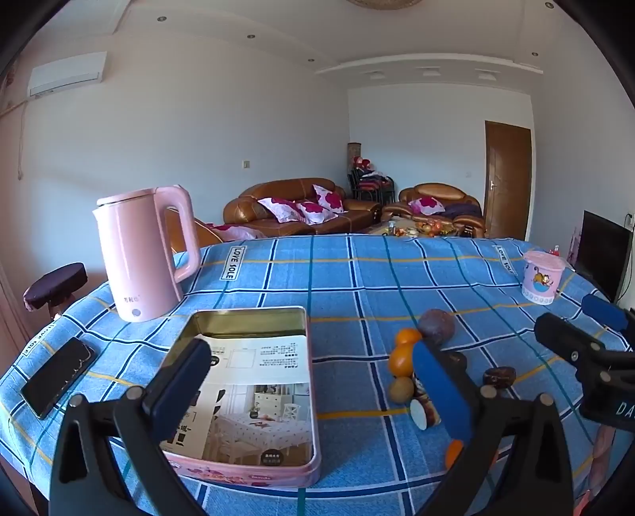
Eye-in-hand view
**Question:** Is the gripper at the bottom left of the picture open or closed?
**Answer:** Open

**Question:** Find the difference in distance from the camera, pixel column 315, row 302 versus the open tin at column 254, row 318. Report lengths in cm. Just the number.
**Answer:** 8.4

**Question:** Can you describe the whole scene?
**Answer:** A table with a blue checked cloth stands in a living room, holding a pink kettle, a phone, an open rectangular tin, a pink cup and a group of small round items, some of them orange. Black gripper jaws reach in from the bottom and right edges. Behind the table are brown leather sofas with pink and white cushions, a wooden door and a wall-mounted air conditioner.

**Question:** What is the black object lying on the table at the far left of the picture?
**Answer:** A smartphone

